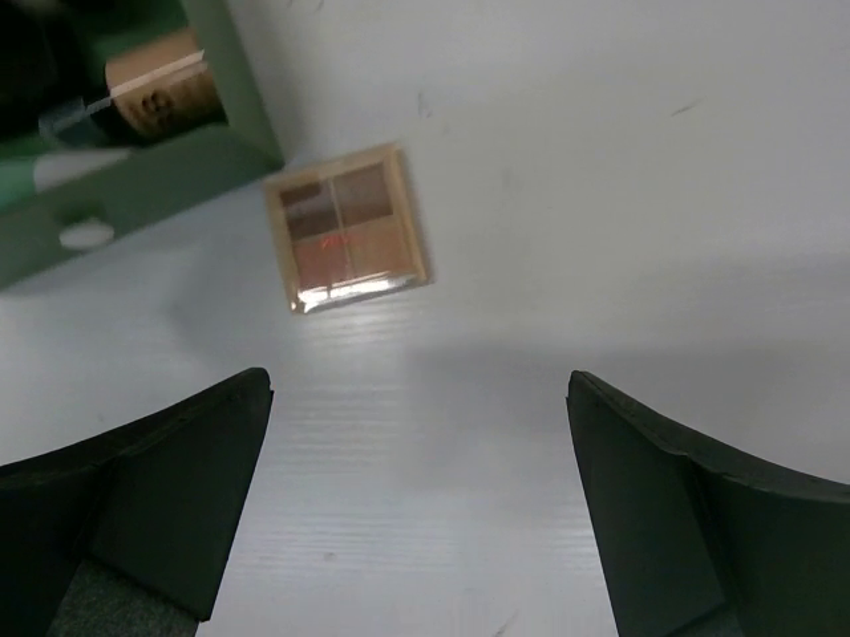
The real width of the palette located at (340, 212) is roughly 6.9 centimetres.
